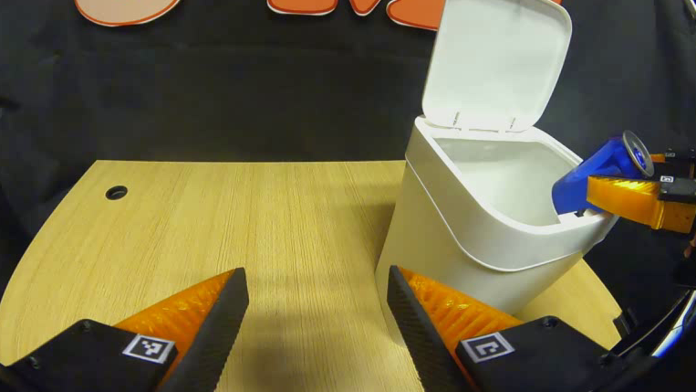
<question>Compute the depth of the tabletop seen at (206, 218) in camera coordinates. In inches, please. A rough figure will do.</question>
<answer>About 19 inches from the camera.</answer>
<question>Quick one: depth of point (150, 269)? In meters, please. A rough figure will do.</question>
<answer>About 0.37 meters.</answer>
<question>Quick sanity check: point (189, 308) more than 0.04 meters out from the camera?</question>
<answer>yes</answer>
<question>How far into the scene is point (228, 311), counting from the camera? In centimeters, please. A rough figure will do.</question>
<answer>That's 11 centimeters.</answer>
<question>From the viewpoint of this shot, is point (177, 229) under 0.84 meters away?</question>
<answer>yes</answer>
